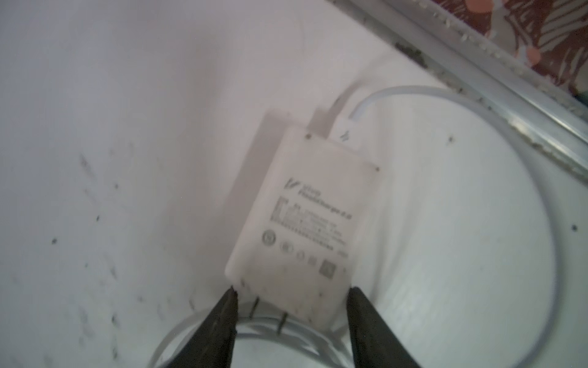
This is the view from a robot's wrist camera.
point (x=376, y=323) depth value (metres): 0.072
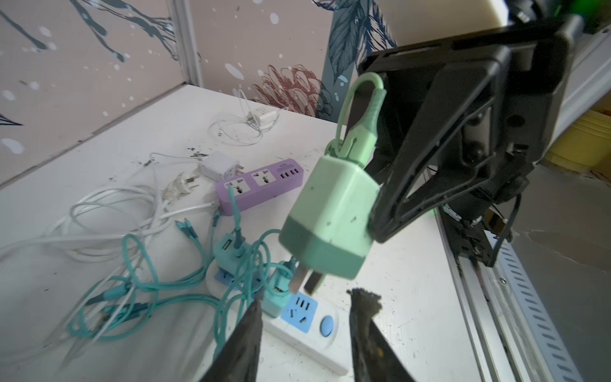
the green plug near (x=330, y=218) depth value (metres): 0.085
